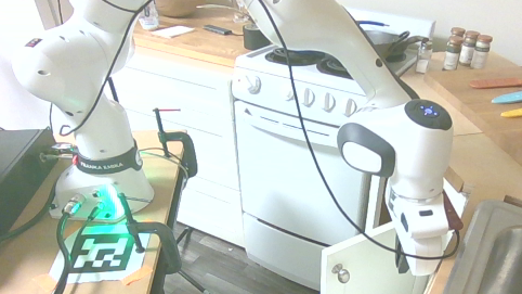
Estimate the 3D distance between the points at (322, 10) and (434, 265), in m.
0.416
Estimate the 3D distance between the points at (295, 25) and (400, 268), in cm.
46.6
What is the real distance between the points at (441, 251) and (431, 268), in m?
0.036
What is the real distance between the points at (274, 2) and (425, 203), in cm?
35.9
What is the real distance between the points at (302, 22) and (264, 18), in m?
0.053
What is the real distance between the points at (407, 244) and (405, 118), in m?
0.220
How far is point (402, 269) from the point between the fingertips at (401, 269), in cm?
1.8
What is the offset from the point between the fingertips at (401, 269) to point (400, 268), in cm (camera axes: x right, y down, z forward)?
-0.6, -0.5, -2.2
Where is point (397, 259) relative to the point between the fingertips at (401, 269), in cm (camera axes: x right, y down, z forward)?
-1.1, -2.2, -2.6
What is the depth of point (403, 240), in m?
0.734
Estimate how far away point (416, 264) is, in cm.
67.1
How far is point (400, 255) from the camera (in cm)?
79.0
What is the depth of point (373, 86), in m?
0.713
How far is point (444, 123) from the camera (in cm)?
58.7
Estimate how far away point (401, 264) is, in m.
0.799
